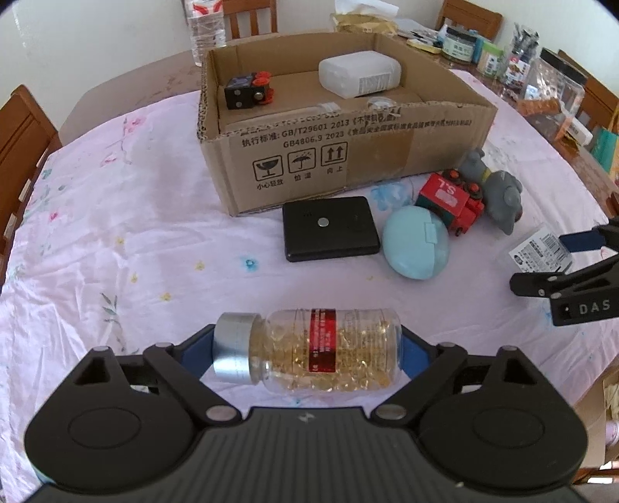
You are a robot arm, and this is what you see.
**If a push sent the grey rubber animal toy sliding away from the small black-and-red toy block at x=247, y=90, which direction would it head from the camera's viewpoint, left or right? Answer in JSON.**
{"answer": "right"}

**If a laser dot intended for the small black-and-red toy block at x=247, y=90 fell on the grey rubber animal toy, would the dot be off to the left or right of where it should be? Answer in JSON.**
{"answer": "right"}

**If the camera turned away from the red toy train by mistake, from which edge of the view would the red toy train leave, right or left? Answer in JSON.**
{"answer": "right"}

